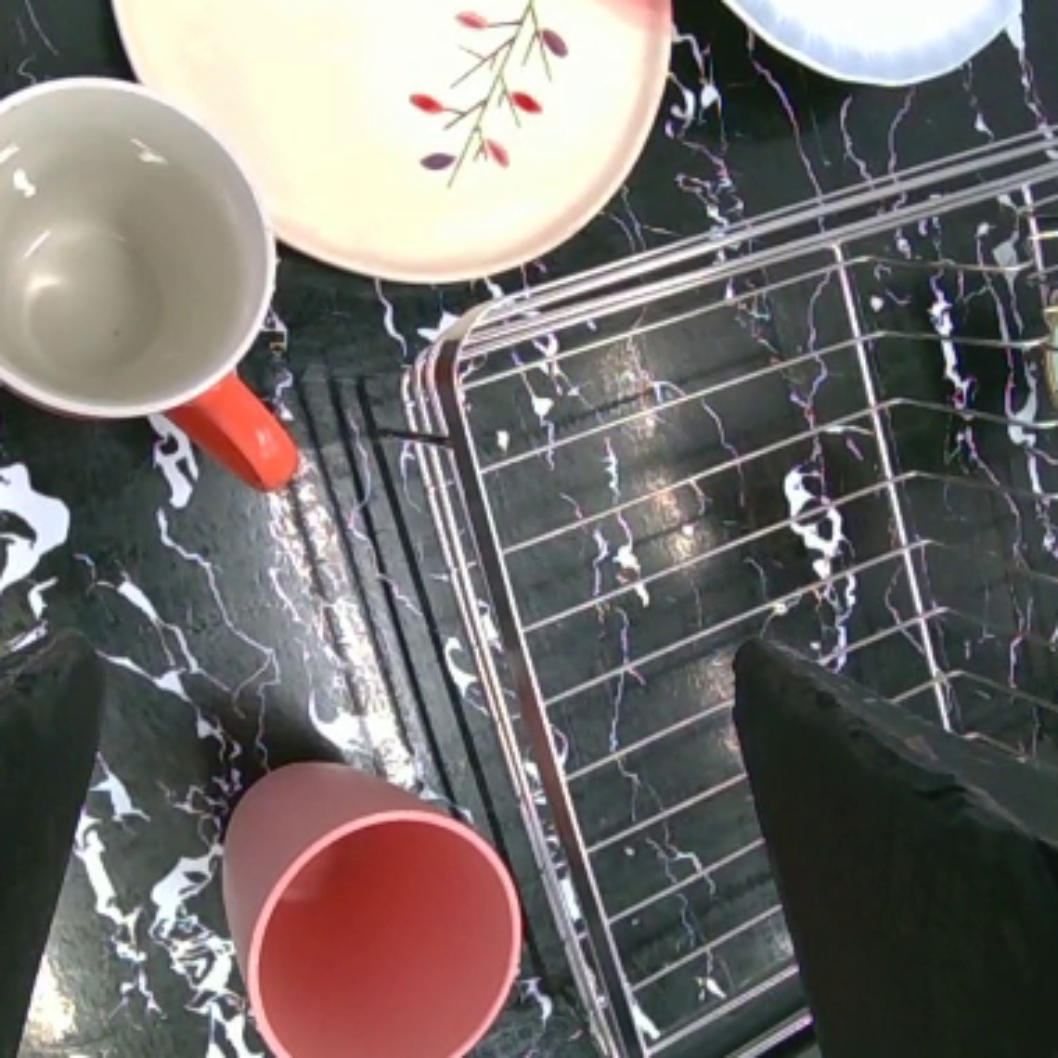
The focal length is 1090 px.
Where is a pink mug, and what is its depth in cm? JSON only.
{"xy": [371, 911], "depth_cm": 36.5}
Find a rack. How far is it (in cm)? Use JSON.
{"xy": [786, 424], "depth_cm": 45.9}
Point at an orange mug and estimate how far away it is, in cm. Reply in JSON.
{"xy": [101, 243], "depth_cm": 35.0}
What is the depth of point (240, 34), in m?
0.365
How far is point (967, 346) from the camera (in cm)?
49.2
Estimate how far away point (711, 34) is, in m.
0.439
